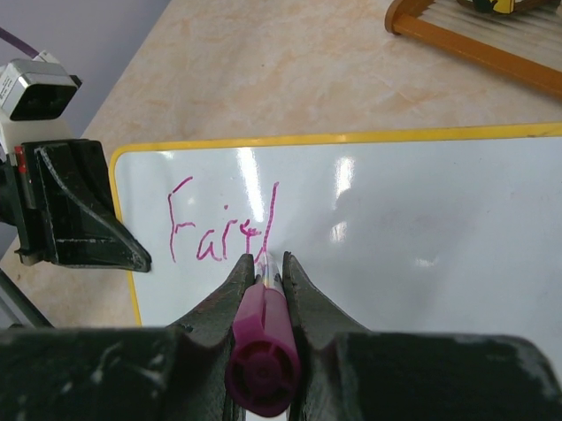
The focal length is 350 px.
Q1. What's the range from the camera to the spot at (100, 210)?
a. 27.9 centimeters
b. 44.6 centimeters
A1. a

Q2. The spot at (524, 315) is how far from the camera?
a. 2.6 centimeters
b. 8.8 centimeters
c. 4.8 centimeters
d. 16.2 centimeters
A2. d

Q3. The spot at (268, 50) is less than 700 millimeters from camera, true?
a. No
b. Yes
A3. b

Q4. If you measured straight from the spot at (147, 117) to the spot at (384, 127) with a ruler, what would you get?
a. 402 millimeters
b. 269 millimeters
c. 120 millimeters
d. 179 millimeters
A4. a

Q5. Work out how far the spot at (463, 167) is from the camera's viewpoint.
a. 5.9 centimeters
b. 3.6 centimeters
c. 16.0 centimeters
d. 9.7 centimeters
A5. c

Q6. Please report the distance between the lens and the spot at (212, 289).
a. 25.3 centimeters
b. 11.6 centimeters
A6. a

